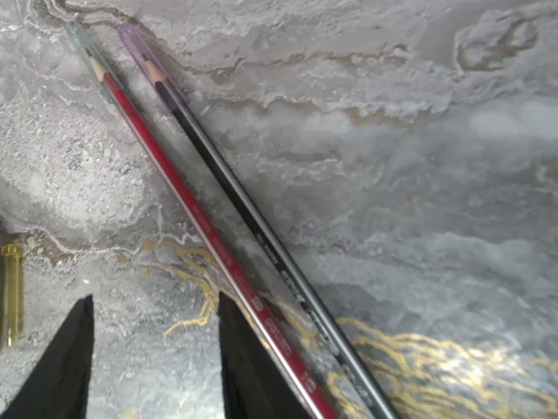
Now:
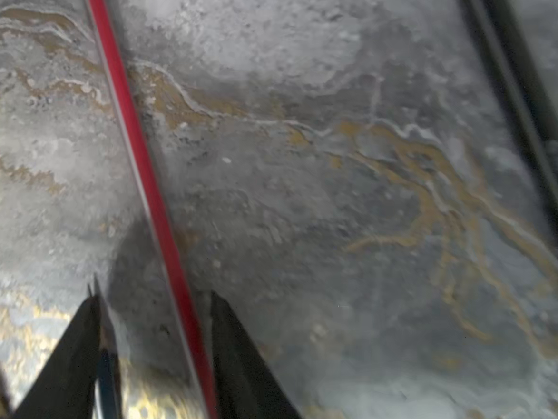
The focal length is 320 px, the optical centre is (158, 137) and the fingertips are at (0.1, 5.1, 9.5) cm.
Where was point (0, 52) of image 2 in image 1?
out of view
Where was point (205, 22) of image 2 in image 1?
[59, 192]
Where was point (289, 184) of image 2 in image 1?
[123, 292]
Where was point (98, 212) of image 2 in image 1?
[26, 330]
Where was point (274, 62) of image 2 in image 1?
[99, 209]
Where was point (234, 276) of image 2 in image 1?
[105, 364]
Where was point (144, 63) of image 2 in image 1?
[33, 226]
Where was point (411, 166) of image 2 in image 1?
[191, 264]
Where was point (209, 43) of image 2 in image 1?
[63, 205]
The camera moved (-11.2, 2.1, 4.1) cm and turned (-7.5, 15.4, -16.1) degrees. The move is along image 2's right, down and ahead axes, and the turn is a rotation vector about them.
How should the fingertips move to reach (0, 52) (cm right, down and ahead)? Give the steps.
Same point in image 1: out of view, so can't triangulate
Depth ≈ 11.5 cm
Right of the camera ≈ -5.7 cm
Down from the camera ≈ -2.8 cm
Offset = (right, down, depth) - fingertips = (-5.7, -2.8, 11.5) - (0.1, 5.1, 9.5) = (-5.8, -7.9, 2.0) cm
Would closing now pinch that exact spot? no
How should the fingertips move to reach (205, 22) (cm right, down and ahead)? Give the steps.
Same point in image 1: (59, 192)
Lens distortion: small
Without the rotation = (59, 192) rotated by (7.5, -15.4, 16.1) degrees = (-52, 108)
Shift in x = -52 - 205 = -257 px
Pixels from centre = -52 - 158 = -210 px
Depth = (focal length * move right - pixels from centre * move ahead) / shift = (320 * (-11.2) - (-210) * 4.1) / (-257) = (-3584 - (-861)) / (-257) = -2723 / (-257) = 10.6 cm
Right of the camera ≈ 1.5 cm
Down from the camera ≈ -3.6 cm
Offset = (right, down, depth) - fingertips = (1.5, -3.6, 10.6) - (0.1, 5.1, 9.5) = (1.4, -8.7, 1.1) cm
Would closing now pinch that exact spot? no
